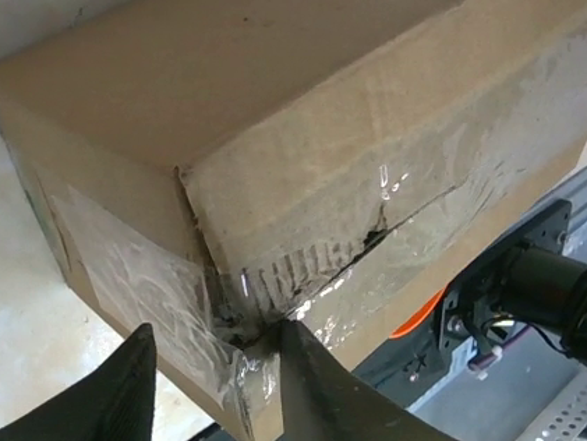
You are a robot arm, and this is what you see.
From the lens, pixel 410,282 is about 7 in away.
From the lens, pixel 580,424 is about 30 in away.
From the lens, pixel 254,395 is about 6 in away.
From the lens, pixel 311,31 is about 6 in away.
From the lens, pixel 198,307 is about 5 in away.
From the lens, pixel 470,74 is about 7 in away.
